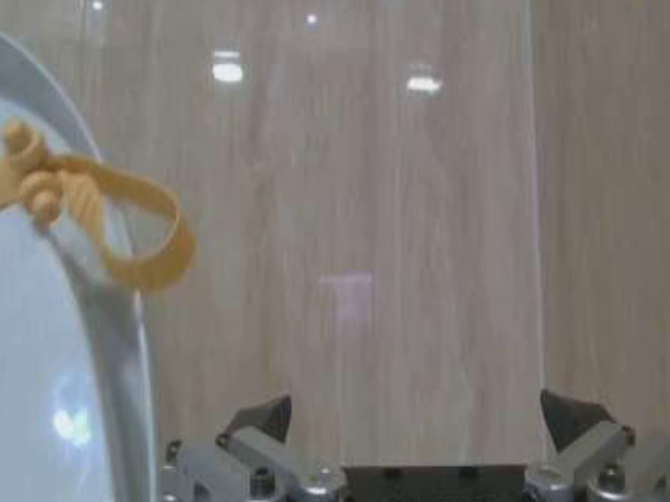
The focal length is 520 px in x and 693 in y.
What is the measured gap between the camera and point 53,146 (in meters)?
0.297

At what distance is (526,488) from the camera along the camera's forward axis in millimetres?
130

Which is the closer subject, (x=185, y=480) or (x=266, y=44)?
(x=185, y=480)

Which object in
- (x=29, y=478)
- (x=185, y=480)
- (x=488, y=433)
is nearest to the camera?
(x=185, y=480)

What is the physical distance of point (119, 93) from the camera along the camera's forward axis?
0.631 metres

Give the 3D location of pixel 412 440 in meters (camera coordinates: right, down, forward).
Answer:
(0.094, 0.168, 0.605)

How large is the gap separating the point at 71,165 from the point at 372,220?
411 millimetres

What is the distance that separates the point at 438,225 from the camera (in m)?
0.640

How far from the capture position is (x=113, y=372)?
0.242 m

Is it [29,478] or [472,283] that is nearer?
[29,478]

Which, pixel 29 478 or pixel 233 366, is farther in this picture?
pixel 233 366

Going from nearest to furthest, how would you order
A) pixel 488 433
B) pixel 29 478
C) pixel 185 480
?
pixel 185 480
pixel 29 478
pixel 488 433

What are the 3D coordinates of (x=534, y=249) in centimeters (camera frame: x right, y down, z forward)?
(25.4, -0.1, 63.2)

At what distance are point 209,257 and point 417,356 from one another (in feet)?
0.853

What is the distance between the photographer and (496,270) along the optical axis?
632 mm

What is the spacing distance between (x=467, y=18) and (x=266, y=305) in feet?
1.240

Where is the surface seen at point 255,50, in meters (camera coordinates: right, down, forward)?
(-0.094, -0.185, 0.660)

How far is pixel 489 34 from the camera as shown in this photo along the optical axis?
2.184 ft

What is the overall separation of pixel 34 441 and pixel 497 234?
0.526 metres

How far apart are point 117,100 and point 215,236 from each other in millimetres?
159

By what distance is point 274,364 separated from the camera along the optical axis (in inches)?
24.40

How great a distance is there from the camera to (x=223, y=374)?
60.7 centimetres

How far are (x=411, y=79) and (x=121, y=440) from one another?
1.700ft
